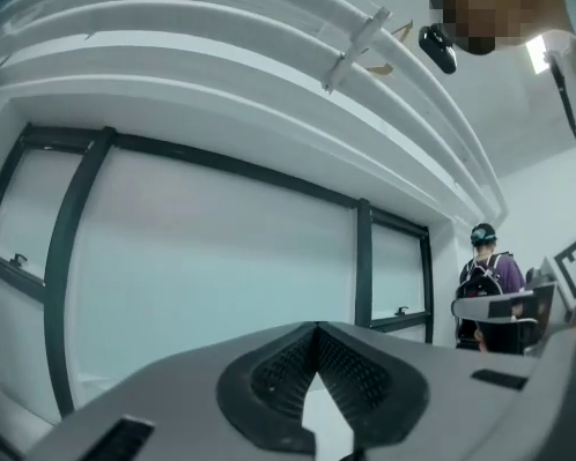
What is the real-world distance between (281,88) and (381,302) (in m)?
1.49

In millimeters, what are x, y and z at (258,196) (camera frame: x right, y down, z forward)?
(-176, -198, 1032)

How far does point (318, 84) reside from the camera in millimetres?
727

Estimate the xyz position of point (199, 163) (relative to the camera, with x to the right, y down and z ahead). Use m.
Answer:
(-0.512, -0.381, 0.937)

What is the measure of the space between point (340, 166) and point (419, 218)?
3.421 feet

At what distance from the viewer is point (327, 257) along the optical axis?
1.08 metres

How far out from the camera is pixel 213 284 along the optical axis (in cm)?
83.4

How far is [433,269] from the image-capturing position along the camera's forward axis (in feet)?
4.29

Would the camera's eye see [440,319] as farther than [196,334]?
Yes

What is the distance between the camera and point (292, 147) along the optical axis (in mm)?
828

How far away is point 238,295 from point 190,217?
470mm

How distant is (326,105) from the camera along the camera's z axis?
789mm

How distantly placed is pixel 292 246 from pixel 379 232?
0.74 metres

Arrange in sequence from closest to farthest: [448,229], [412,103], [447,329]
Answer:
[412,103]
[447,329]
[448,229]

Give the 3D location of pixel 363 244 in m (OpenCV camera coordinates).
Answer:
(0.507, 0.093, 1.098)

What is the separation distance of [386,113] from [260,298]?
1168 mm

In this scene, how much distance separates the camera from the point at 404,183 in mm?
1029

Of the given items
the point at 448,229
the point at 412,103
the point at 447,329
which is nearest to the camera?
the point at 412,103

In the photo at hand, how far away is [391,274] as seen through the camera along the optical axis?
3.980 ft

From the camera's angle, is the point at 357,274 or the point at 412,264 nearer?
the point at 357,274

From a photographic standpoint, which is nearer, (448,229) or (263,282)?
(263,282)

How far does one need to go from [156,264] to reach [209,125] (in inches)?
27.67

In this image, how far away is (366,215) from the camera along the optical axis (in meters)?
1.16
